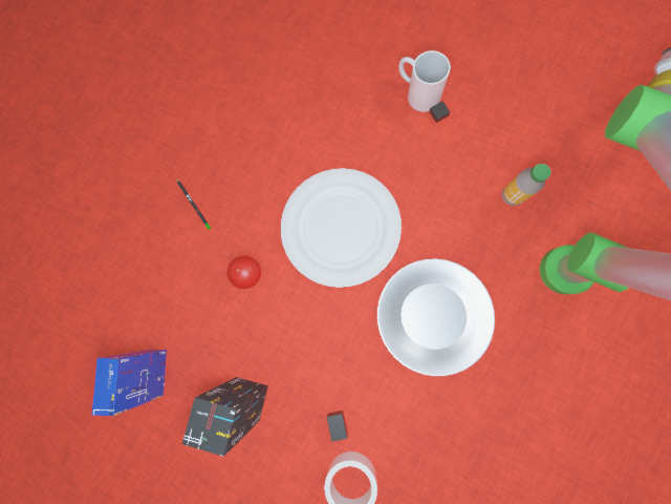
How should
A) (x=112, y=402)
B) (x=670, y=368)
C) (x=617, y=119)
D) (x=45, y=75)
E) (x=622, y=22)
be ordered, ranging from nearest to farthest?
1. (x=617, y=119)
2. (x=112, y=402)
3. (x=670, y=368)
4. (x=622, y=22)
5. (x=45, y=75)

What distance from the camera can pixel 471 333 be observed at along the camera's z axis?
77.2 centimetres

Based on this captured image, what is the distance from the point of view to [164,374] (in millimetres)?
816

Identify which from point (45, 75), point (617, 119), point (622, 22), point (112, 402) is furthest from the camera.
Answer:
point (45, 75)

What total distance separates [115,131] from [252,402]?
0.695 meters

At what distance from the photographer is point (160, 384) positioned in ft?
2.636

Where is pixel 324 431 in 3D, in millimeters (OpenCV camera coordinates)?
(-22, 354, 776)

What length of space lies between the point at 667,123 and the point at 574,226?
351 millimetres

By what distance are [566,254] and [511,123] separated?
0.300 metres

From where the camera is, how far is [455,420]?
2.488 feet

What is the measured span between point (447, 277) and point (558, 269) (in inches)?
8.08

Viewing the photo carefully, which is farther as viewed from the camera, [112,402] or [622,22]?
[622,22]

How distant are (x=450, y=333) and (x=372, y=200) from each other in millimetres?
314

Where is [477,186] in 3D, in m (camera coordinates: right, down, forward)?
(0.299, -0.138, 0.824)

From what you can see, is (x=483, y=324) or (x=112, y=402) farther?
(x=483, y=324)

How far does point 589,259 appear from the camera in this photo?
62.1 cm

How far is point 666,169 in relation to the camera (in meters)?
0.447

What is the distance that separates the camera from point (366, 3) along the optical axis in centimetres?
91.2

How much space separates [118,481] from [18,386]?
30.3 cm

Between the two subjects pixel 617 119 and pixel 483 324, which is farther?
pixel 483 324

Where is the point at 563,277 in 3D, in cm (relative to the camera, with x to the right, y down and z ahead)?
(43.0, 4.8, 73.9)

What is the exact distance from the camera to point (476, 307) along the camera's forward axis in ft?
2.547

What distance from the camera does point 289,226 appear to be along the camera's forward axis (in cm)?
83.3
